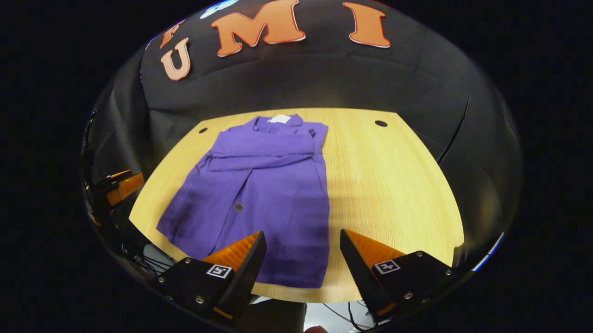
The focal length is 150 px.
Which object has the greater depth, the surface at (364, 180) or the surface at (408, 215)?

The surface at (364, 180)

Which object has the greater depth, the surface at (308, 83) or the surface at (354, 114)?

The surface at (354, 114)

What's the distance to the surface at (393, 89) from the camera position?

44.7 centimeters

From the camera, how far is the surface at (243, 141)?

45.0 centimeters

